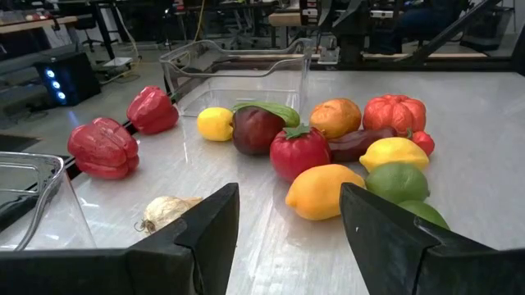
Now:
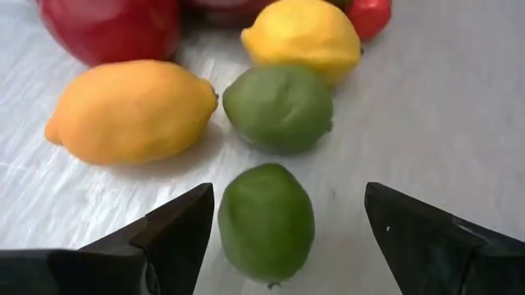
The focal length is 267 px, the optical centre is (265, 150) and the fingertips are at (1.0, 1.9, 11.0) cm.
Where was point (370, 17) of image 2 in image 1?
[423, 144]
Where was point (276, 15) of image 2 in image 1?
[380, 145]
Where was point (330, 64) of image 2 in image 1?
[415, 161]
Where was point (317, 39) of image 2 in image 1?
[404, 152]
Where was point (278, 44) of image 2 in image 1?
[385, 155]
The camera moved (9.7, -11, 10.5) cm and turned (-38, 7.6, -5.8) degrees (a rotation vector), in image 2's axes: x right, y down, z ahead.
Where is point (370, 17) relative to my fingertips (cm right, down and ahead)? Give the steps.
Same point in image 1: (423, 144)
Lens distortion: small
With the camera's turn undone = (423, 144) rotated by (38, -7.6, 5.8) degrees = (420, -39)
Shift in y = -39 - 17 = -56 px
Pixels from centre = -39 - 150 = -189 px
Depth = (focal length · move down - pixels from centre · move ahead) / shift = (267 · (-11) - (-189) · 10.5) / (-56) = (-2937 - (-1984.5)) / (-56) = -952.5 / (-56) = 17.0 cm
Right of the camera = (x - centre x) · depth / focal length = (370 - 265) · 17.0 / 267 = 6.7 cm
Down from the camera = (y - centre y) · depth / focal length = (17 - 150) · 17.0 / 267 = -8.5 cm
Offset = (right, down, depth) - fingertips = (6.7, -8.5, 17.0) - (1.0, 1.9, 11.0) = (5.7, -10.4, 6.0) cm
Between the fingers? no
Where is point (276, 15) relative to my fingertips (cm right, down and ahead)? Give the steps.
Same point in image 1: (380, 145)
Lens distortion: small
With the camera's turn undone = (380, 145) rotated by (38, -7.6, 5.8) degrees = (373, -46)
Shift in x = 373 - 276 = 97 px
Pixels from centre = 373 - 265 = 108 px
Depth = (focal length · move right - pixels from centre · move ahead) / shift = (267 · 9.7 - 108 · 10.5) / 97 = (2589.9 - 1134) / 97 = 1455.9 / 97 = 15.0 cm
Right of the camera = (x - centre x) · depth / focal length = (276 - 265) · 15.0 / 267 = 0.6 cm
Down from the camera = (y - centre y) · depth / focal length = (15 - 150) · 15.0 / 267 = -7.6 cm
Offset = (right, down, depth) - fingertips = (0.6, -7.6, 15.0) - (1.0, 1.9, 11.0) = (-0.4, -9.5, 4.0) cm
Between the fingers? no
